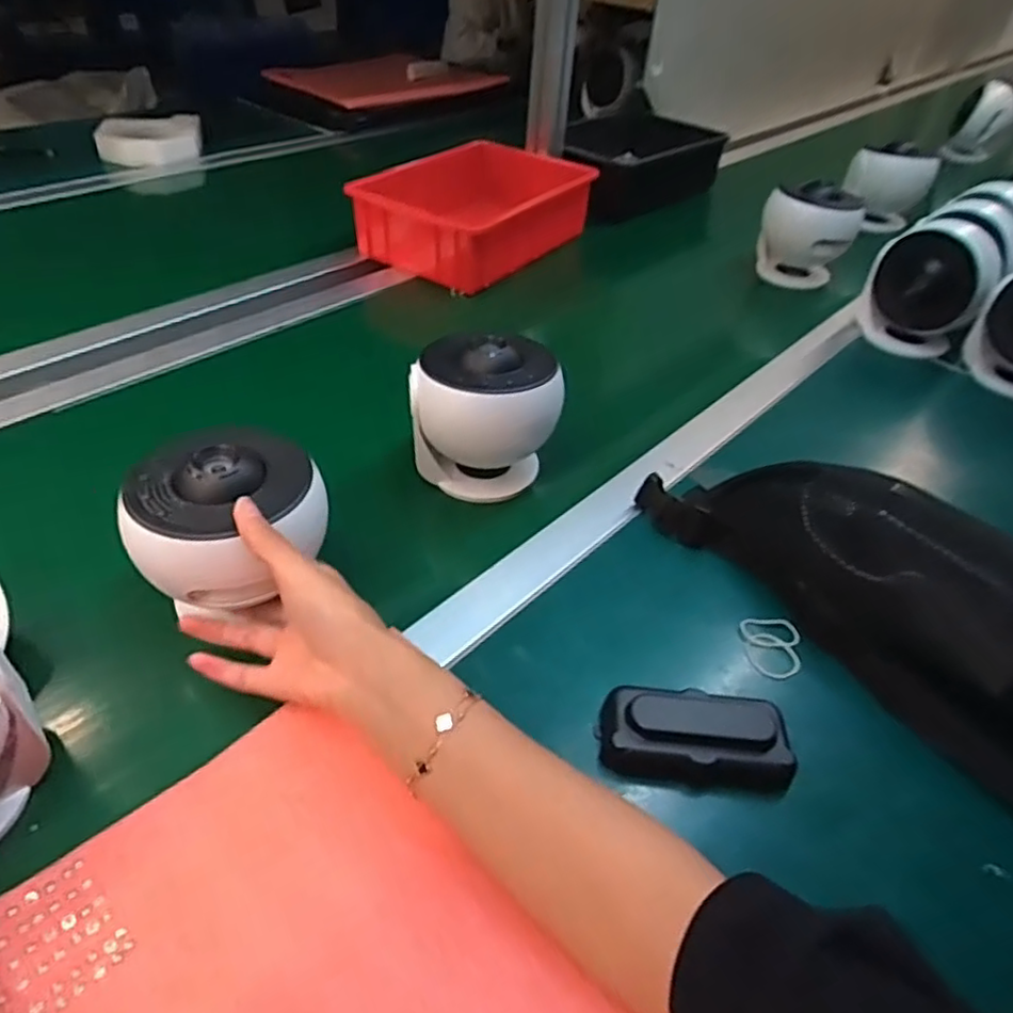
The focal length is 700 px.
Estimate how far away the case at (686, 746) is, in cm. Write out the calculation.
Edges: (598, 734), (792, 749)
Real size: about 11.4 cm
Apparent size = sqrt((792 - 598)^2 + (749 - 734)^2) = 195 px
Depth = focal length * real size / apparent size = 700 * 11.4 / 195 = 40.9 cm
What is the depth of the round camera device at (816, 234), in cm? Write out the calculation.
Edges: (758, 233), (859, 233)
Real size: about 13.7 cm
Apparent size = 859 - 758 = 101 px
Depth = focal length * real size / apparent size = 700 * 13.7 / 101 = 95.0 cm
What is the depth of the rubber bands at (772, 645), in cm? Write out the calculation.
Edges: (740, 639), (801, 639)
Real size: about 4.1 cm
Apparent size = 801 - 740 = 61 px
Depth = focal length * real size / apparent size = 700 * 4.1 / 61 = 47.0 cm
